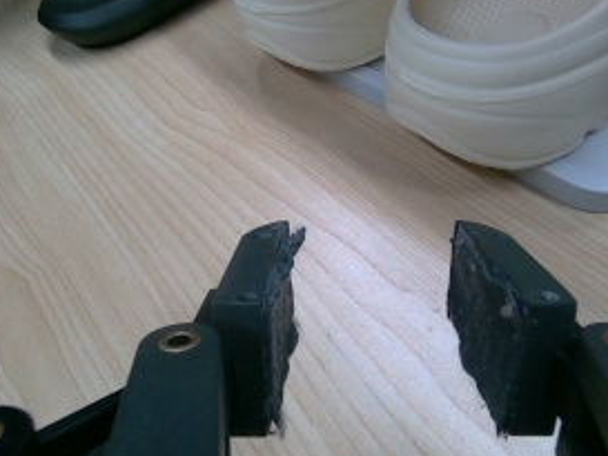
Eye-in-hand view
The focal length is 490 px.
Using depth, how far is point <301, 110> from point <433, 236>?
A. 7.8in
B. 4.1in
B
Using depth, how far is point <275, 336> from point <228, 192>?
A. 20.5in
B. 37.0in
C. 6.4in
D. 11.4in
C
Using depth, how far is point <459, 23> from point <288, 143>?
A. 0.8in
B. 3.8in
C. 1.8in
D. 0.4in
B
Please verify whether the lens is less than 9.7in from point <76, 401>.
A. Yes
B. No
A
Could you estimate how far point <275, 336> is from the camera?
A. 6.5in
B. 0.7in
C. 3.1in
D. 1.5in
C
